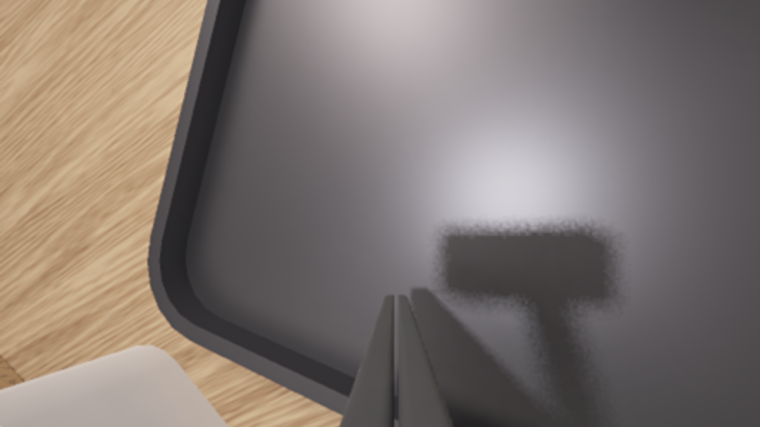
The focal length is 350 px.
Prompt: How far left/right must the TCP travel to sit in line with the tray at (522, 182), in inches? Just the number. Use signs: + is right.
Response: +1.7

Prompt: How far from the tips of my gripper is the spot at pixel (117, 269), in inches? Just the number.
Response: 6.4

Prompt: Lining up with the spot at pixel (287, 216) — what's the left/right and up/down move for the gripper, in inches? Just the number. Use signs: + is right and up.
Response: [-1.8, +0.2]

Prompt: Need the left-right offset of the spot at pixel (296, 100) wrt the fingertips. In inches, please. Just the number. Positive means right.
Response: -1.6

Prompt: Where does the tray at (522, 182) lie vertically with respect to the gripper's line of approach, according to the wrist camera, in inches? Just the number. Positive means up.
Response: +1.0

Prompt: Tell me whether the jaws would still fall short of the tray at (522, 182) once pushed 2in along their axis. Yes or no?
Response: no

